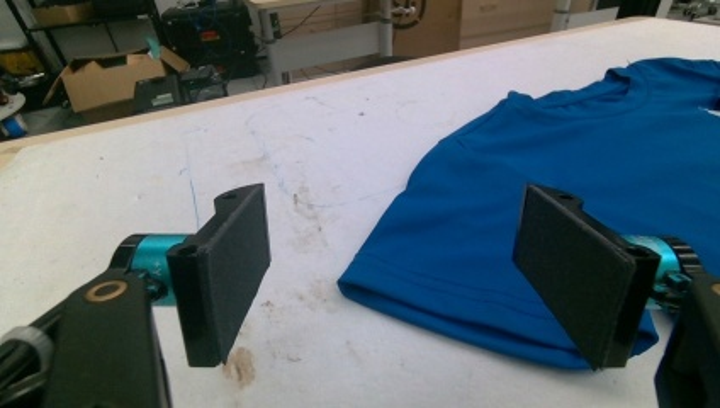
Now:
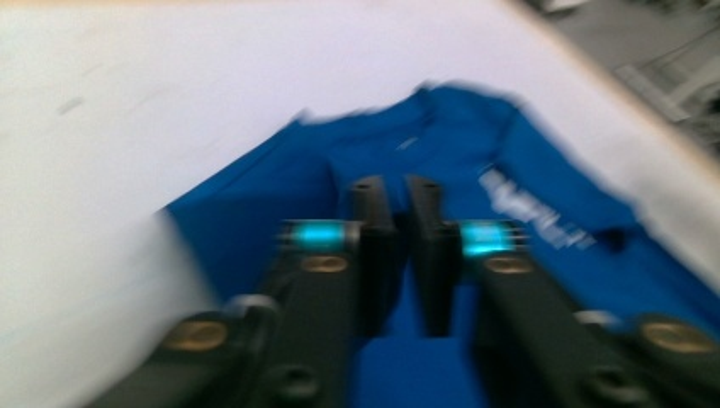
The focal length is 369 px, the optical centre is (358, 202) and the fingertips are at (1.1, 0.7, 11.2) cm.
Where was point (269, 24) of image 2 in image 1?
[465, 67]
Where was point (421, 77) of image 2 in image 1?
[607, 70]
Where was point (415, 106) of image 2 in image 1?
[610, 82]
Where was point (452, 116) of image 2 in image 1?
[655, 78]
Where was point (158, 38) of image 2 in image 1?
[397, 83]
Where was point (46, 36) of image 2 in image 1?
[339, 92]
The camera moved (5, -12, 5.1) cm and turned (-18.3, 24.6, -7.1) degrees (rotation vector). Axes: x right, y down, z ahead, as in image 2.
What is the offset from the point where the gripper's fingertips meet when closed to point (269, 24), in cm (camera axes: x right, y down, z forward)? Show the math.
Same point in image 1: (465, 67)
Lens distortion: small
Without the rotation = (465, 67) rotated by (18.3, -24.6, 7.1) degrees = (333, -74)
Shift in y = -74 - 24 = -98 px
Pixels from centre = -74 - 202 = -276 px
Depth = (focal length × move down - pixels from centre × move ahead) / shift = (369 × (-12) - (-276) × 5.1) / (-98) = (-4428 - (-1407.6)) / (-98) = -3020.4 / (-98) = 30.8 cm
Right of the camera ≈ -7.5 cm
Down from the camera ≈ -15.0 cm
From the fingertips = (right, down, depth) - fingertips = (-7.5, -15.0, 30.8) - (1.1, 0.7, 11.2) = (-8.6, -15.7, 19.6) cm
Would closing now pinch that exact spot? no
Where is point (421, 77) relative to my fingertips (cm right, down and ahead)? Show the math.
Same point in image 1: (607, 70)
Lens distortion: small
Without the rotation = (607, 70) rotated by (18.3, -24.6, 7.1) degrees = (459, -20)
Shift in y = -20 - 77 = -97 px
Pixels from centre = -20 - 202 = -222 px
Depth = (focal length × move down - pixels from centre × move ahead) / shift = (369 × (-12) - (-222) × 5.1) / (-97) = (-4428 - (-1132.2)) / (-97) = -3295.8 / (-97) = 34.0 cm
Right of the camera = (x - centre x) × depth / focal length = (421 - 358) × 34.0 / 369 = 5.8 cm
Down from the camera = (y - centre y) × depth / focal length = (77 - 202) × 34.0 / 369 = -11.5 cm
From the fingertips = (right, down, depth) - fingertips = (5.8, -11.5, 34.0) - (1.1, 0.7, 11.2) = (4.7, -12.2, 22.8) cm
Would closing now pinch that exact spot? no
